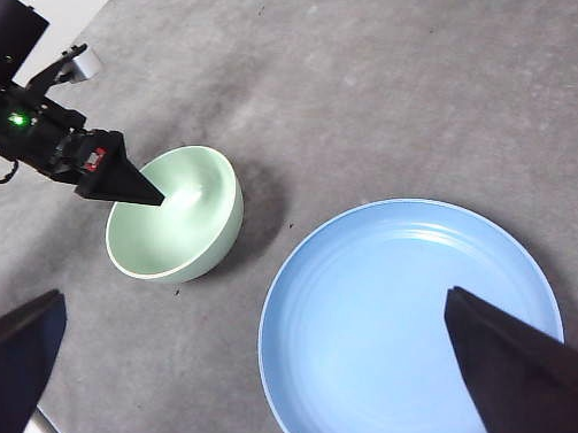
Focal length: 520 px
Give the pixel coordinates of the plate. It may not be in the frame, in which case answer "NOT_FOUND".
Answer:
(413, 326)
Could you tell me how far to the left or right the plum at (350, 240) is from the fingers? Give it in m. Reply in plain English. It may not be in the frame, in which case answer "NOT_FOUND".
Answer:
NOT_FOUND
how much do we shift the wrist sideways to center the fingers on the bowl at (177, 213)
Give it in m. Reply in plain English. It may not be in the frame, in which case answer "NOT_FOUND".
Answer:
The side-to-side move that centers the gripper on the bowl at (177, 213) is 0.078 meters to the left.
